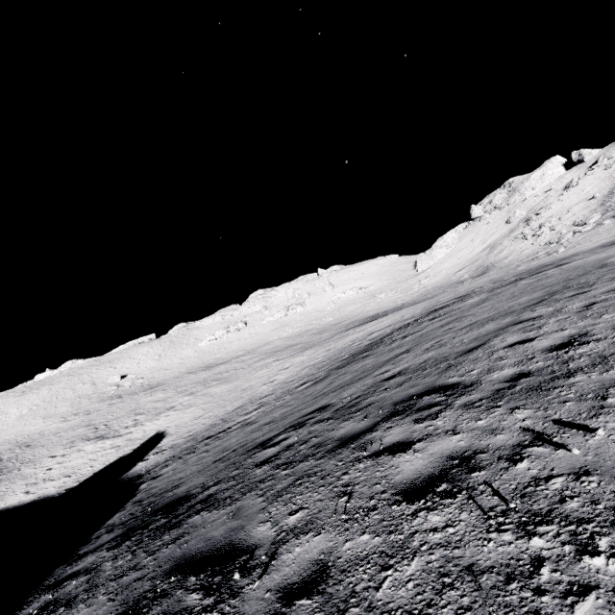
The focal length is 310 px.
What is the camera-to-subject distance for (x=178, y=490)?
802 cm

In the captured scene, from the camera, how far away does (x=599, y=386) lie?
3.49 m

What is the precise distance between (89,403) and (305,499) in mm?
63575

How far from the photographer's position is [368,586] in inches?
85.0

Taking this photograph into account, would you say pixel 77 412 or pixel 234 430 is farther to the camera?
pixel 77 412

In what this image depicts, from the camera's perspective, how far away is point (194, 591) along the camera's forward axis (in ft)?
9.46

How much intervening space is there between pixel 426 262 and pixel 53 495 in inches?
2752

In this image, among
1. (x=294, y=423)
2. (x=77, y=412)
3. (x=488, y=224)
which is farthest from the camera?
(x=488, y=224)

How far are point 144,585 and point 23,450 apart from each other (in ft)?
157

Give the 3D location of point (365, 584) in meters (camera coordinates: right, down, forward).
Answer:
(0.41, 1.97, 2.18)

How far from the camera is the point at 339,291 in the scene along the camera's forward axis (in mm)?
78750

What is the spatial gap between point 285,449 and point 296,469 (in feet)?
5.47

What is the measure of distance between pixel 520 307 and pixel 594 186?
5049 centimetres

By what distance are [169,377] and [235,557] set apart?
202 ft

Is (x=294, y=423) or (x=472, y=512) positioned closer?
(x=472, y=512)

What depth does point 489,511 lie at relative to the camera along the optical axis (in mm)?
2359

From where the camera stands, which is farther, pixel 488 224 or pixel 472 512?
pixel 488 224

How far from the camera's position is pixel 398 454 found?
3830 millimetres

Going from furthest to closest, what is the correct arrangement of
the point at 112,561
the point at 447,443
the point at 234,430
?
the point at 234,430 > the point at 112,561 > the point at 447,443

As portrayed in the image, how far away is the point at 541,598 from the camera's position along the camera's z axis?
1645 millimetres

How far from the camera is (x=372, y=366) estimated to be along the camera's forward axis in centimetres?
1233

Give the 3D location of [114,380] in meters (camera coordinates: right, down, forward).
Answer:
(-37.77, 14.22, 60.28)

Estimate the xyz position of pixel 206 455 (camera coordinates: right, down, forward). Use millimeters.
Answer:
(-4103, 6009, 12445)
